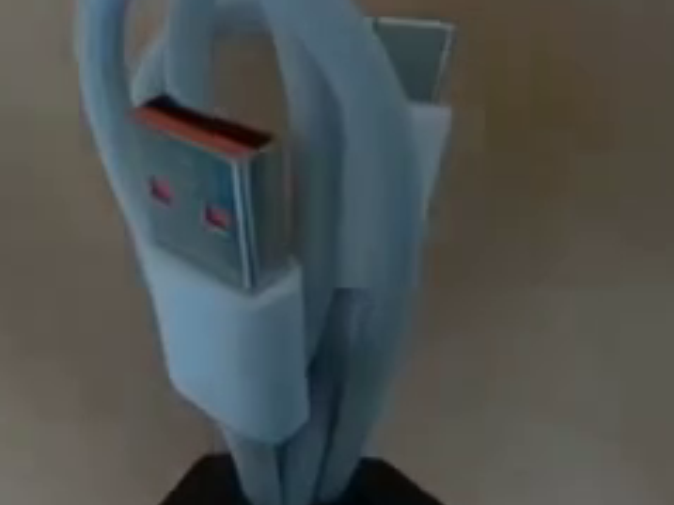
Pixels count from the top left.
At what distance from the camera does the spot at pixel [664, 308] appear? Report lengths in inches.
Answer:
~4.9 in
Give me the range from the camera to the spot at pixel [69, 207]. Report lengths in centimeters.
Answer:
~11.7 cm
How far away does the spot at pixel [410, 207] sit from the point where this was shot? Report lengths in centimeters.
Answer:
~8.4 cm
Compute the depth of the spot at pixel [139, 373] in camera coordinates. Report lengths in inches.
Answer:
~5.0 in
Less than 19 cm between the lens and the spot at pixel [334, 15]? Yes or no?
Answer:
yes
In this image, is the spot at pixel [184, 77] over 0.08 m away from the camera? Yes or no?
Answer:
yes
